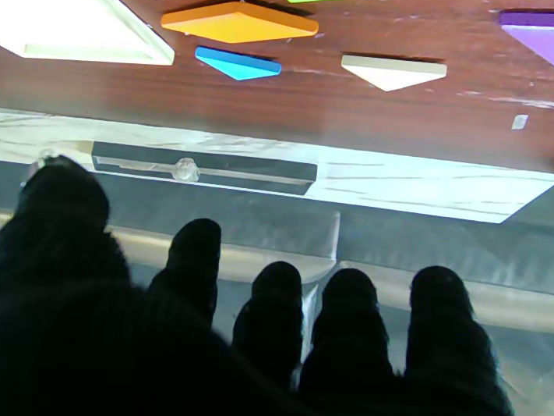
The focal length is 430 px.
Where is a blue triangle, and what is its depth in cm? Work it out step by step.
Position in the image: (243, 67)
Edge pixels: (198, 58), (276, 74)
Size in the image = sqrt((276 - 198)**2 + (74 - 58)**2) = 80 px
Physical size ~ 5.9 cm
Depth = focal length * physical size / size in the image = 430 * 5.9 / 80 = 31.7 cm
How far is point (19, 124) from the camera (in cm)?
72.5
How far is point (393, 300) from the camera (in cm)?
57.8
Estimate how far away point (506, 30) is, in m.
0.211
